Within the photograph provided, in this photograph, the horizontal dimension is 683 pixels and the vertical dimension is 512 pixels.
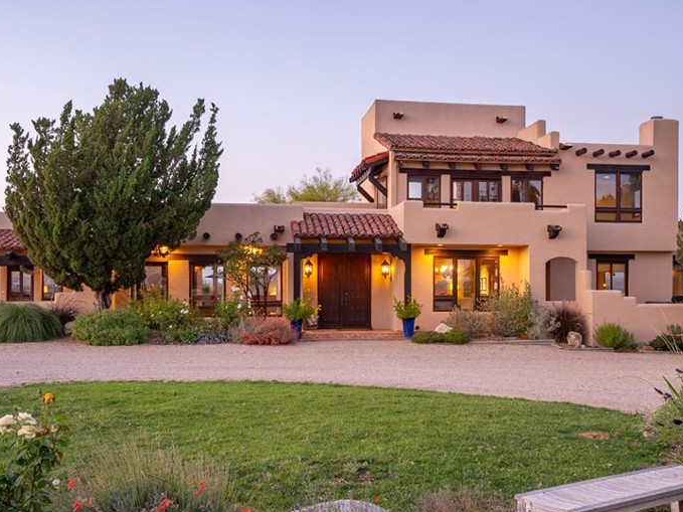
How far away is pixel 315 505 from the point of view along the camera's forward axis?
3.77 m

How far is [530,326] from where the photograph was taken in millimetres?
19499

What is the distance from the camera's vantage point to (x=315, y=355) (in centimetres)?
1528

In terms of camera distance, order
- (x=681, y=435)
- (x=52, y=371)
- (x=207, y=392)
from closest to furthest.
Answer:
1. (x=681, y=435)
2. (x=207, y=392)
3. (x=52, y=371)

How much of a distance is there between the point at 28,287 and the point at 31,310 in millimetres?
5296

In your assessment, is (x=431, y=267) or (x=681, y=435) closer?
(x=681, y=435)

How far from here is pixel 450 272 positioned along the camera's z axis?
876 inches

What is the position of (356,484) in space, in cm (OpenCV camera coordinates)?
(12, 182, 532)

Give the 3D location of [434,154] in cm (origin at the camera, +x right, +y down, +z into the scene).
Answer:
(302, -330, 2231)

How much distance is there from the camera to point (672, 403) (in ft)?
19.8

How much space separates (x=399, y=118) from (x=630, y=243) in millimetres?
9300

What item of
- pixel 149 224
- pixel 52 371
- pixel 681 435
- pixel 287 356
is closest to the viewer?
pixel 681 435

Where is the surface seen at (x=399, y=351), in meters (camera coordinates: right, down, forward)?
(1.43, 2.35, 16.55)

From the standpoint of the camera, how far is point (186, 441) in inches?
261

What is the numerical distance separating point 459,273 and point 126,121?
1152cm

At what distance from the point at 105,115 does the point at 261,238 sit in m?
5.96

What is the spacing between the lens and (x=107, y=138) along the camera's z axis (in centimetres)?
2070

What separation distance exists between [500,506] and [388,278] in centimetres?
1771

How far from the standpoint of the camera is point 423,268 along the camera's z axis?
71.9 ft

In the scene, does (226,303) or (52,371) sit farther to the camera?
(226,303)

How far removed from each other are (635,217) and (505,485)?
2117cm

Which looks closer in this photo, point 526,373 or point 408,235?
point 526,373

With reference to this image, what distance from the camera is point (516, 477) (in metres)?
5.62
